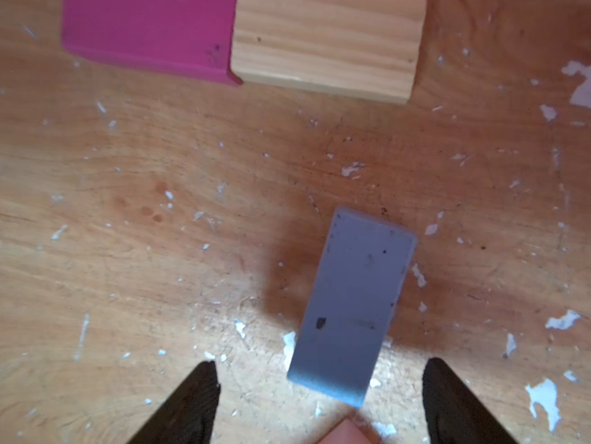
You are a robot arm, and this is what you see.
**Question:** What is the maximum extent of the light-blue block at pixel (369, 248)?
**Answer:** around 2.4 inches

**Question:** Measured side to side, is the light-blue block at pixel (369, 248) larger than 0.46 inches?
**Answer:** yes

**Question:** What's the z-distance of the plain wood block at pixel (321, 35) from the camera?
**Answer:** around 3.8 inches

